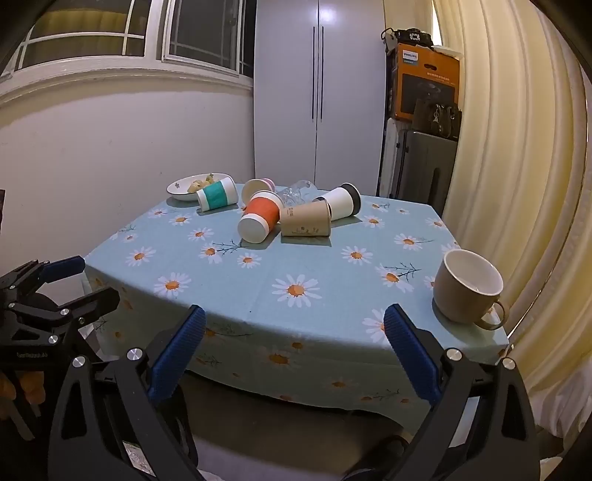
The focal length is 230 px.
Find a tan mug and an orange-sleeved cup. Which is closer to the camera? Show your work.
Tan mug: pixel (469, 289), depth ≈ 19.6 cm
Orange-sleeved cup: pixel (262, 212), depth ≈ 39.0 cm
Comparison: 19.6 < 39.0
Closer: tan mug
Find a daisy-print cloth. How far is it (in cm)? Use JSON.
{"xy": [295, 309], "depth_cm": 27.4}
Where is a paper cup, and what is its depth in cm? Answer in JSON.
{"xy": [221, 194], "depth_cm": 50.8}
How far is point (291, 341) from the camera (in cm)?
24.6
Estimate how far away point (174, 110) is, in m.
0.813
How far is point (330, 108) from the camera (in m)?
1.421
